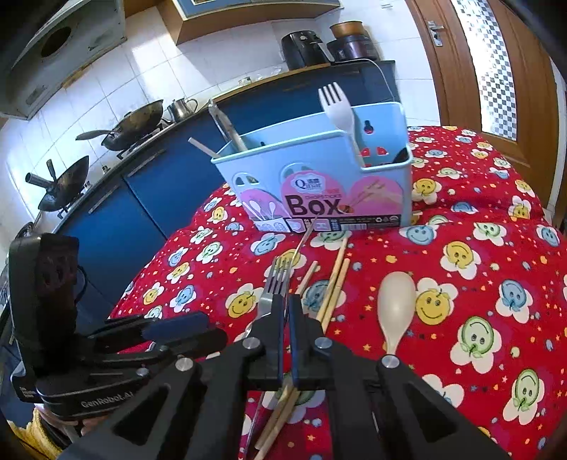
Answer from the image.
[request] Which of the spot at x=144, y=111 and the spot at x=346, y=107 is the camera farther from?
[reply] The spot at x=144, y=111.
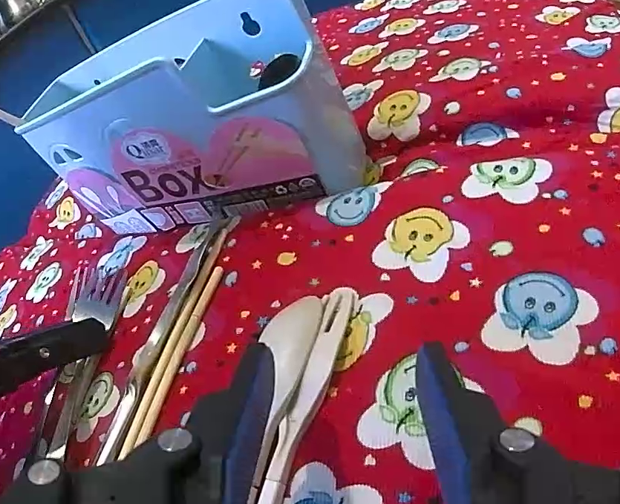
[request] Which of the spot at x=520, y=354 and the spot at x=87, y=10 is the camera farther from?
[reply] The spot at x=87, y=10.
